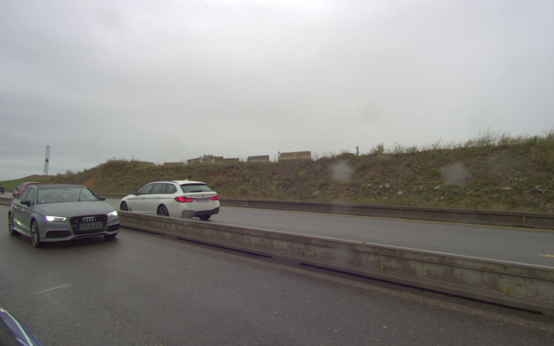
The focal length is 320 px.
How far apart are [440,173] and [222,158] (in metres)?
28.4

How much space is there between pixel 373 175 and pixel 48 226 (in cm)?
1897

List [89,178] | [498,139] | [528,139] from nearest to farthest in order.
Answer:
[528,139], [498,139], [89,178]

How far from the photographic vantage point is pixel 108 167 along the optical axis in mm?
46381

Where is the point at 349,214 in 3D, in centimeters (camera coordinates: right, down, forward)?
(301, 170, 1333)

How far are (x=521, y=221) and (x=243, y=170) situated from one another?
23.7 meters

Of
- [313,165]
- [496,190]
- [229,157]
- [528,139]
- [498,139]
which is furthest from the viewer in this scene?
[229,157]

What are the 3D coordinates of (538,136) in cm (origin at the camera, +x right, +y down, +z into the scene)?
(1511, -204, 1843)

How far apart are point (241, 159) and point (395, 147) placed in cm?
1507

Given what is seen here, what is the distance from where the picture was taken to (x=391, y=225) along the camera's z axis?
10.3m

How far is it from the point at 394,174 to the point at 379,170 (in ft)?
4.05

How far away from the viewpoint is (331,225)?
10.4 meters

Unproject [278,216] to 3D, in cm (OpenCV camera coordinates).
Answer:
(6, 176, 1327)

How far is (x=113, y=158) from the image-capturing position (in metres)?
46.1

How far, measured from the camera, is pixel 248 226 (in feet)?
34.4

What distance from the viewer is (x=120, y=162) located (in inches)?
1931

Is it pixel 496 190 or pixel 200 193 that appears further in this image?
pixel 496 190

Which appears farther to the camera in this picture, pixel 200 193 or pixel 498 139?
pixel 498 139

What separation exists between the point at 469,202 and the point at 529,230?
7115 mm

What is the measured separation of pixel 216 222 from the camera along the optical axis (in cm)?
932

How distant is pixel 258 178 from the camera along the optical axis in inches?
1150

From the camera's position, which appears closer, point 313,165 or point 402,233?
point 402,233

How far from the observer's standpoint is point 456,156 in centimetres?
2020
